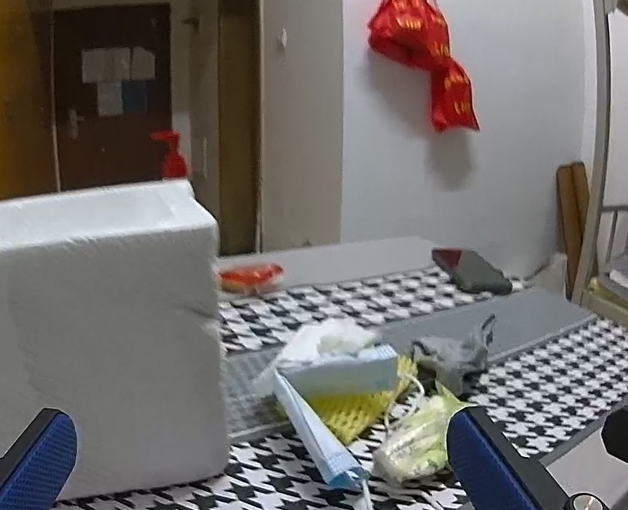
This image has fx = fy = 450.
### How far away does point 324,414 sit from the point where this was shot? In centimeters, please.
Approximately 30.0 centimeters.

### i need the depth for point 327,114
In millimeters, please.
Approximately 1619 millimeters.

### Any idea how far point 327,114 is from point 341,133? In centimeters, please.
It comes to 13.2 centimeters.

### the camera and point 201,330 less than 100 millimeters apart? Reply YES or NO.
NO.

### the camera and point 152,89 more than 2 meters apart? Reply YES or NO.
YES.

